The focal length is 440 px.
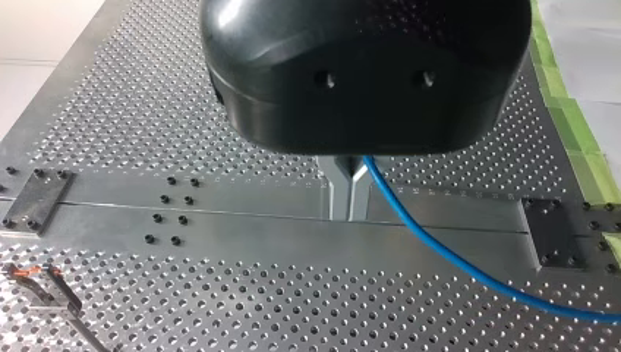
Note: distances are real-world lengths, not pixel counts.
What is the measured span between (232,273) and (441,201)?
0.895ft

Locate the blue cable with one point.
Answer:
[445,257]

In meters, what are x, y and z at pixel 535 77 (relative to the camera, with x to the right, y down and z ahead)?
(0.361, -0.185, 0.733)

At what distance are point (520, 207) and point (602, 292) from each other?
0.128 metres

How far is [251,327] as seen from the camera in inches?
17.86

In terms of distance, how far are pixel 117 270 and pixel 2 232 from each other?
0.154 meters

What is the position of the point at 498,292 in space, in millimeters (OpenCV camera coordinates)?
(198, 111, 482)

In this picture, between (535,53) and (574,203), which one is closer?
(574,203)

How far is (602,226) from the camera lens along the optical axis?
0.541 m

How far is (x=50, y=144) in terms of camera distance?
2.026ft

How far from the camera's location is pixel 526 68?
74.9cm

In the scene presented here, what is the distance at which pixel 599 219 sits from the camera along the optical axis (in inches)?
21.54

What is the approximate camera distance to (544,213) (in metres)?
0.549

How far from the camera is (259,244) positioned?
0.518m

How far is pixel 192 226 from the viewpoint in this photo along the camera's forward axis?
53.3 cm

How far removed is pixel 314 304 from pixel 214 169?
23.4cm

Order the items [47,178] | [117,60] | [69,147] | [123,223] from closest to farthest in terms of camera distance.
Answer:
[123,223]
[47,178]
[69,147]
[117,60]

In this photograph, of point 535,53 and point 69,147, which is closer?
point 69,147
